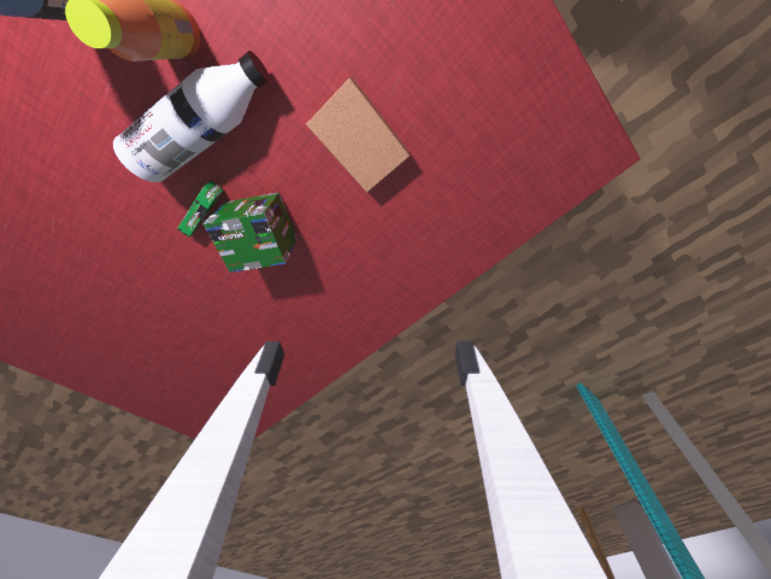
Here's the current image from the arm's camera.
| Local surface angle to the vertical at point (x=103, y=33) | 90° |
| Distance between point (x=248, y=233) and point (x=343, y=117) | 7 inches |
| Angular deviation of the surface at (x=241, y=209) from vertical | 0° |
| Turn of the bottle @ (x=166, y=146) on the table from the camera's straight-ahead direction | 60° |
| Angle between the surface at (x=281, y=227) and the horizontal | 90° |
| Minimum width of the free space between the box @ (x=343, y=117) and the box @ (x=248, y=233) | 4 inches |
